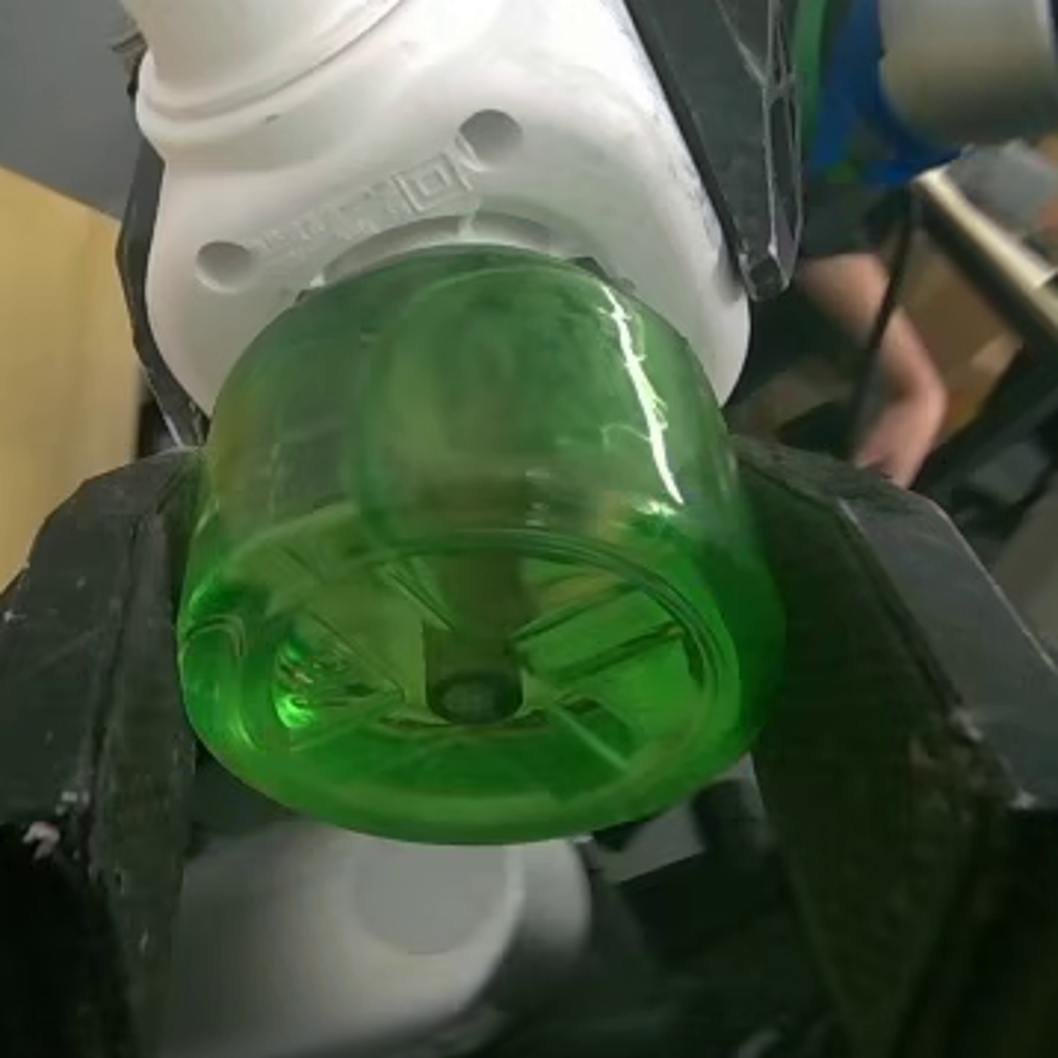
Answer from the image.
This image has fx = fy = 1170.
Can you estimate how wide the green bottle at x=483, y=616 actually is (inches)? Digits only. 1.5
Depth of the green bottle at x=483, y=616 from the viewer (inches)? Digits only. 3.1
